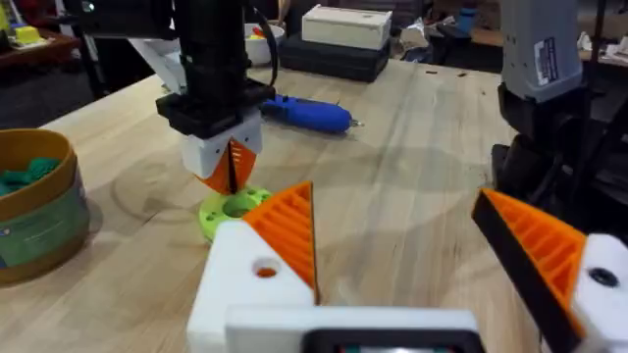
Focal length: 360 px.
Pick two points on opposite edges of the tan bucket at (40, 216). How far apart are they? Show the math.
True size ≈ 14.7 cm
Edges: (45, 129), (45, 273)
Apparent size = 273 - 129 = 144 px
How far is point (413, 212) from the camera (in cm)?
43.7
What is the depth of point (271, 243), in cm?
14.8
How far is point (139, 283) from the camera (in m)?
0.34
